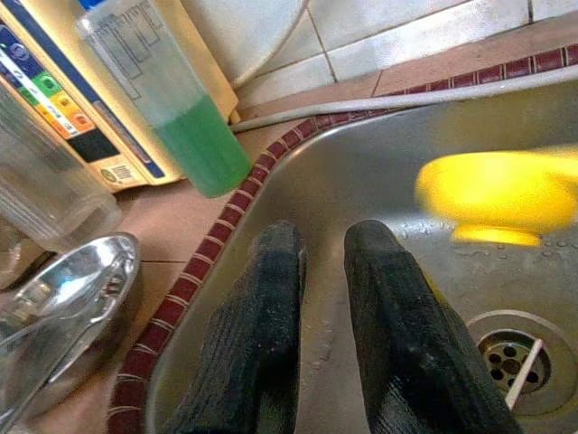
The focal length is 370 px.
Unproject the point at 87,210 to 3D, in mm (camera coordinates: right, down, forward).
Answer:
(-213, -2, 381)

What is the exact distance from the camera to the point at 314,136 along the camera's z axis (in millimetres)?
358

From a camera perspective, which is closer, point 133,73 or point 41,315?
point 133,73

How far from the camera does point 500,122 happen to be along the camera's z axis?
0.941 feet

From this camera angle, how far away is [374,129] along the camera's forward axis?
0.336 meters

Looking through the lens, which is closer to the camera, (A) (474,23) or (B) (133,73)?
(B) (133,73)

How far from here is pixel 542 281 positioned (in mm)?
303

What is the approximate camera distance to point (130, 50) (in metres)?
0.259

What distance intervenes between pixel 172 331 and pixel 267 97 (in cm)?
31.1

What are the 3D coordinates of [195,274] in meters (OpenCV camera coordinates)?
(-0.071, 0.047, 0.275)

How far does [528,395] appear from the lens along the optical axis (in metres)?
0.266

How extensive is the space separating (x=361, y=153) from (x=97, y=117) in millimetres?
247

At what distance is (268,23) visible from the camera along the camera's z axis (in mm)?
392

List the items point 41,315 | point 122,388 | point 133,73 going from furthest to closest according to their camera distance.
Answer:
1. point 41,315
2. point 133,73
3. point 122,388

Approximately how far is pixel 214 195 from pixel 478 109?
23.5 cm

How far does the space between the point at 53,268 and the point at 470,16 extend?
430mm

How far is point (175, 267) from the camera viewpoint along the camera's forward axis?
0.951ft

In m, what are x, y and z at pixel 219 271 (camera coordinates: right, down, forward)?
(-0.054, 0.046, 0.285)

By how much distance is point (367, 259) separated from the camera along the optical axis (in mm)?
76

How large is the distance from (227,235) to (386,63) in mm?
242

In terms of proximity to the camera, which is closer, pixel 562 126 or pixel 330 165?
pixel 562 126

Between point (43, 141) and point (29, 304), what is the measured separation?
0.156 metres

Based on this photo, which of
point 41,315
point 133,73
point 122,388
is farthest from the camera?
point 41,315
